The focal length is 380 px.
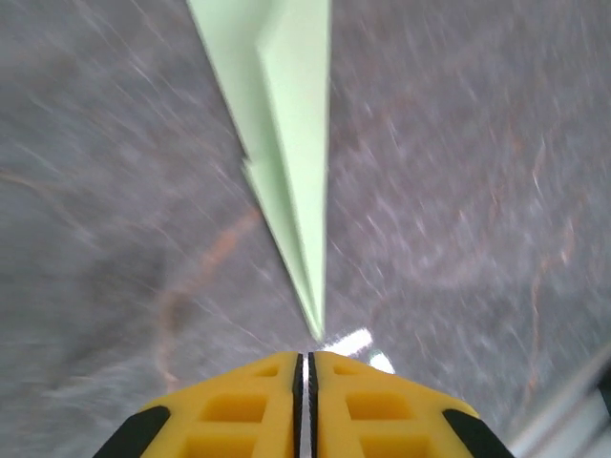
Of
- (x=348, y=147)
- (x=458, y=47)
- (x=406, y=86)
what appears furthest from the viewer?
(x=458, y=47)

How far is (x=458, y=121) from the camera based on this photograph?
0.807ft

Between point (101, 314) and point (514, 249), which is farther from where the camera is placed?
point (514, 249)

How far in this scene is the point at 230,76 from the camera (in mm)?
184

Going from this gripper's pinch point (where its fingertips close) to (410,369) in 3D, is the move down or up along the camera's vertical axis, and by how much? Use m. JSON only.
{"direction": "down", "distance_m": 0.044}

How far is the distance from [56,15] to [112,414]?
166 millimetres

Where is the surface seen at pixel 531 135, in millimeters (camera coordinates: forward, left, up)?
(276, -171, 70)

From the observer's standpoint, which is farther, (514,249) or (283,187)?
(514,249)

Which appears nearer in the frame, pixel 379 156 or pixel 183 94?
pixel 183 94

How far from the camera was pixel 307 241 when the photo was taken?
0.626ft

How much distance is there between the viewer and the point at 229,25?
186 mm

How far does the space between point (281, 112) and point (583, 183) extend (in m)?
0.260

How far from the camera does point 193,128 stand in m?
0.174

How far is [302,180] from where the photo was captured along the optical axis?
0.193 metres

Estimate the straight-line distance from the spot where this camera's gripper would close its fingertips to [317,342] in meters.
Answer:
0.099

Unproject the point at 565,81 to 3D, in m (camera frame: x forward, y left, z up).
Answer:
(0.301, -0.214, 0.120)

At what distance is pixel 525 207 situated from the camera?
0.265m

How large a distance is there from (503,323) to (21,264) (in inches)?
10.45

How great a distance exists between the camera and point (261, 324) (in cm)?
17.8

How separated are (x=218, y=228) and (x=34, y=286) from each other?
0.245ft

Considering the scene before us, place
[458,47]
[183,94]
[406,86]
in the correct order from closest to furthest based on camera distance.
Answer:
[183,94], [406,86], [458,47]

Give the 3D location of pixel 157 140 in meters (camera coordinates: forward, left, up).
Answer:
(0.167, 0.064, 0.040)

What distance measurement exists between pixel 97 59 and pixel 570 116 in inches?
13.16

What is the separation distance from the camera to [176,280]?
0.165 metres

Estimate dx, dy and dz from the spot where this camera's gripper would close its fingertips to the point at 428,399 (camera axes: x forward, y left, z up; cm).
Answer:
(-2.7, -2.1, 0.5)

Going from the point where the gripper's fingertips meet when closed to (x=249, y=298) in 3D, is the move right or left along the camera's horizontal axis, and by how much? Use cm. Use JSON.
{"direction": "left", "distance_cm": 2.5}

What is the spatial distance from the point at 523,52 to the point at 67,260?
0.329 metres
